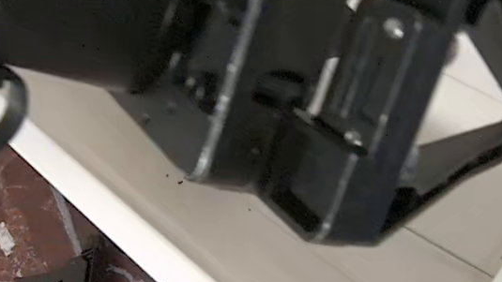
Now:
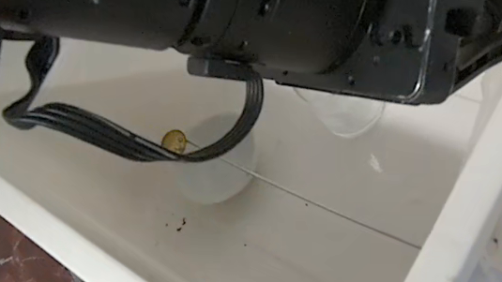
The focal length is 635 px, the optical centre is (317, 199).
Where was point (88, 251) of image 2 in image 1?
[128, 217]
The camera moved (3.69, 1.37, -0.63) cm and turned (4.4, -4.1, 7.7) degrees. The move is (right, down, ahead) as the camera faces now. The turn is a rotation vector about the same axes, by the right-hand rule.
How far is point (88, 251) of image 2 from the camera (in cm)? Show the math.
In image 1: (128, 217)
Lens distortion: small
Corrected for the turn = (128, 217) rotated by (-4.4, 4.1, -7.7) degrees = (183, 287)
Disparity in x = 183 - 88 = 95 px
Pixels from centre = 183 - 317 = -134 px
Depth = (focal length × move right - pixels from centre × move ahead) / disparity = (635 × 3.69 - (-134) × (-0.63)) / 95 = (2343.15 - 84.42) / 95 = 2258.73 / 95 = 23.8 cm
